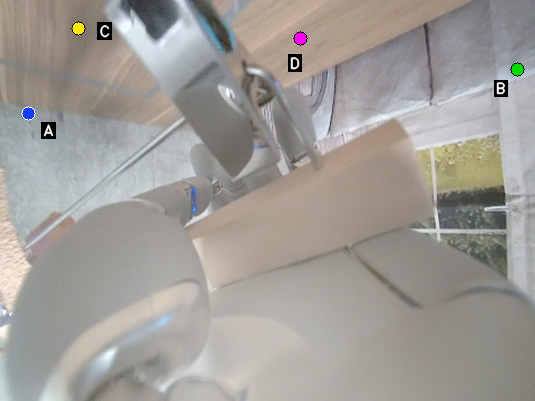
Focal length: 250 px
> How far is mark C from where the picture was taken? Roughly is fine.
About 341 millimetres.
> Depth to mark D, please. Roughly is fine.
About 432 millimetres.
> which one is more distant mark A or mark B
Mark A.
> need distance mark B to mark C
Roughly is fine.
About 609 millimetres.
